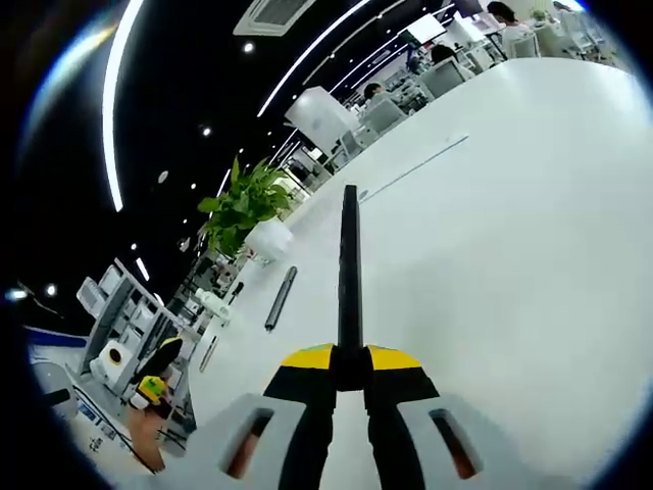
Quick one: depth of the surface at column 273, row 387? 63 mm.
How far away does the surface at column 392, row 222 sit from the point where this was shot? 275 mm.
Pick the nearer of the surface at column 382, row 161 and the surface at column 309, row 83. The surface at column 382, row 161.
